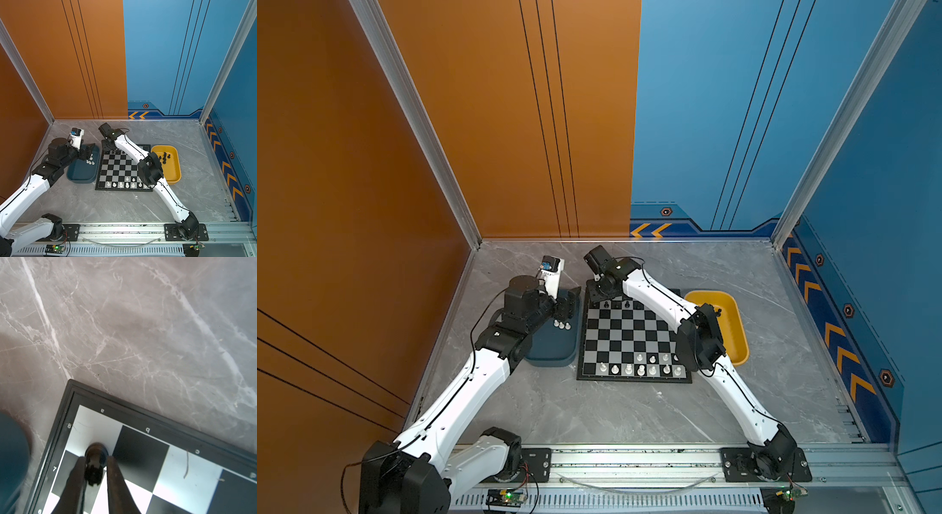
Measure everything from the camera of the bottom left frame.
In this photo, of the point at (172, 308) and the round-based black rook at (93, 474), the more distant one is the point at (172, 308).
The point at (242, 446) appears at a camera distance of fourteen centimetres.
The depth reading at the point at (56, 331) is thirteen centimetres.
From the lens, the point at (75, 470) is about eight centimetres away.
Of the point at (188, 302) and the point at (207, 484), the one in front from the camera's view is the point at (207, 484).
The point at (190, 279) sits fourteen centimetres from the camera.
